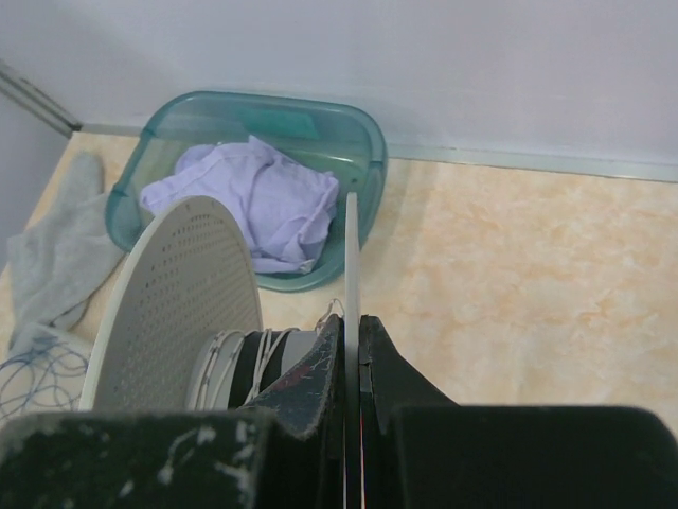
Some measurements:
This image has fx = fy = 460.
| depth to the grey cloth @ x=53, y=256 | 73cm |
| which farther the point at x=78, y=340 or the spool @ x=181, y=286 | the point at x=78, y=340 |
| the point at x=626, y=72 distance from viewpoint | 43cm |
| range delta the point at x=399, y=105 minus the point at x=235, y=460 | 55cm |
